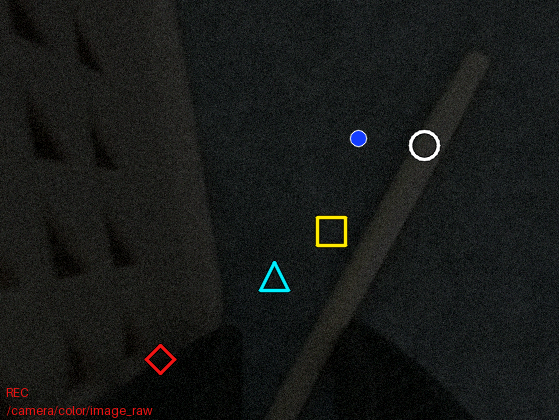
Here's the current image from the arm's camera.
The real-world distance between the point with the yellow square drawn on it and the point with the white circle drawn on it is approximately 1 inch.
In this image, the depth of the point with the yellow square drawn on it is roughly 5 inches.
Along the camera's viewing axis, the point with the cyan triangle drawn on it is 5 inches out.
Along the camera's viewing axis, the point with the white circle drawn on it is 4 inches out.
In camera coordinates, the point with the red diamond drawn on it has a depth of 4 inches.
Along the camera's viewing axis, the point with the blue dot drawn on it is 5 inches out.
